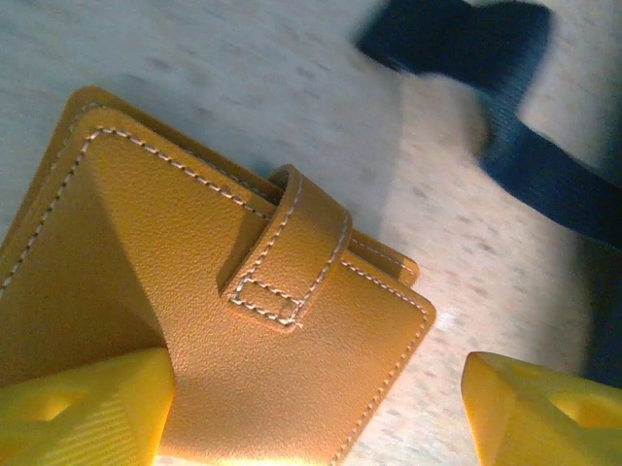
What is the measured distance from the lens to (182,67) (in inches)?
3.53

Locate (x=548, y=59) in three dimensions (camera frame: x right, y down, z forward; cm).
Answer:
(8.5, -6.2, 13.4)

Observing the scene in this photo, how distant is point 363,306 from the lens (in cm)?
10.3

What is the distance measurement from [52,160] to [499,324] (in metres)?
0.164

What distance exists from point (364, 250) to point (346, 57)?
0.179 ft

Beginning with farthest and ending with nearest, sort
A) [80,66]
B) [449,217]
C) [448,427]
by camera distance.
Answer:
[448,427] → [449,217] → [80,66]

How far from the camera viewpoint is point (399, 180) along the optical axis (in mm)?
122

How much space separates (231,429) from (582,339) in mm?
180

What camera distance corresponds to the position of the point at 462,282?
144 millimetres

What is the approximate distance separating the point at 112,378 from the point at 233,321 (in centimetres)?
2.8

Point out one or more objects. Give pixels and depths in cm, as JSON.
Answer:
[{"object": "strap", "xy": [544, 155], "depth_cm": 14.1}]

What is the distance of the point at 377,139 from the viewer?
11.5 centimetres

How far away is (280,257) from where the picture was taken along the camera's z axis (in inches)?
3.50

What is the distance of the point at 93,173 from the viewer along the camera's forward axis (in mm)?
73

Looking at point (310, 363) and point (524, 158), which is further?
point (524, 158)

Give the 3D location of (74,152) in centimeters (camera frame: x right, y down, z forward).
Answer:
(-4.5, -1.5, 7.1)

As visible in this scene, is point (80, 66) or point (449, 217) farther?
point (449, 217)

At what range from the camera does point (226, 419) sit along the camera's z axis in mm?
97
